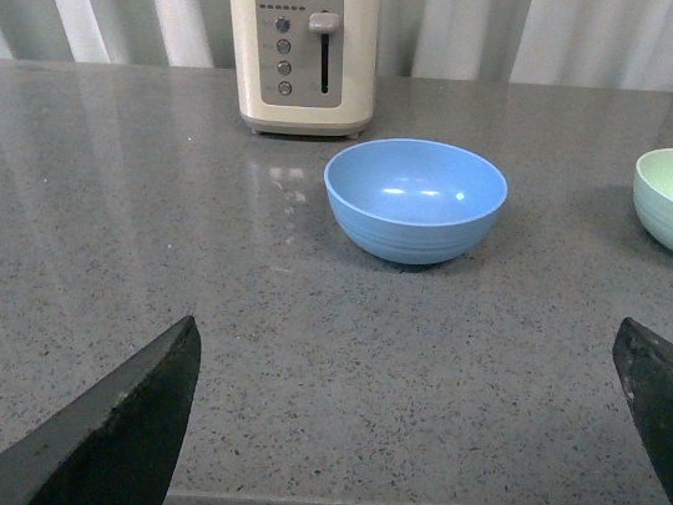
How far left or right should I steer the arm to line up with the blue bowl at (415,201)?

right 4.4cm

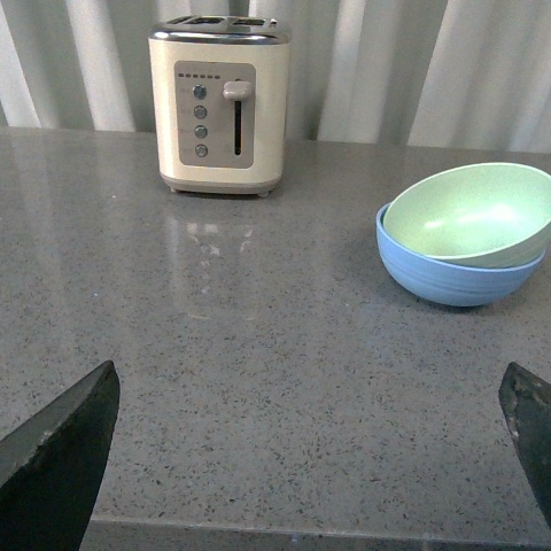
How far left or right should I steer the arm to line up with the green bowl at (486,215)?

right 19.8cm

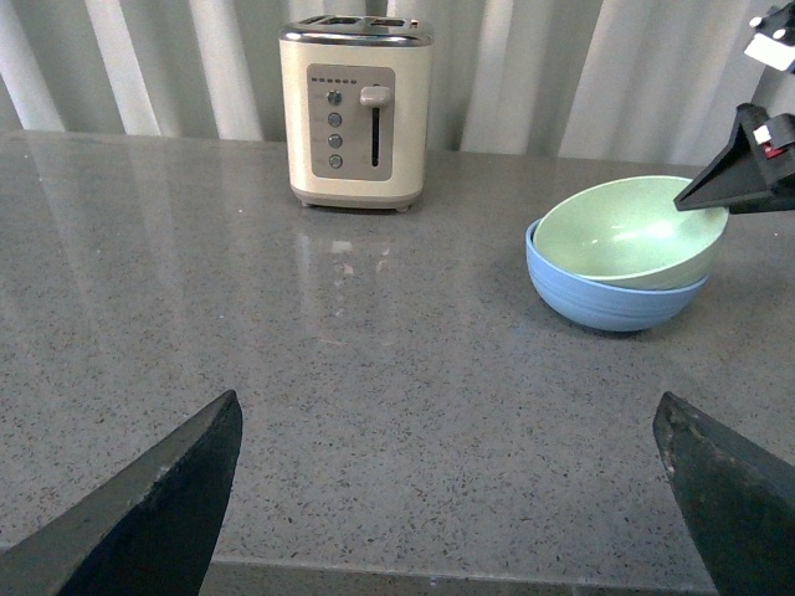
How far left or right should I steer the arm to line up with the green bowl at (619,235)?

right 18.6cm

